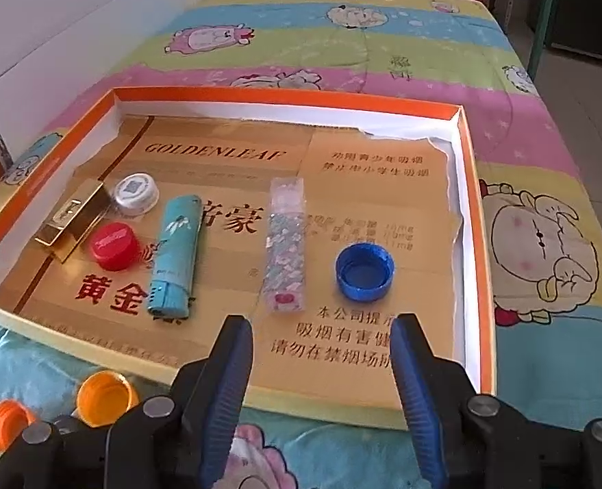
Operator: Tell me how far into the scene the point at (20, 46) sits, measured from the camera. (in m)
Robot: 0.31m.
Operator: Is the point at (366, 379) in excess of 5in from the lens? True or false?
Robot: True.
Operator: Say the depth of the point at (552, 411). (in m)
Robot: 0.17m.
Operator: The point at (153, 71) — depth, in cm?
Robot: 43cm.
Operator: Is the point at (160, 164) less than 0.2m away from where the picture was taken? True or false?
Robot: False.
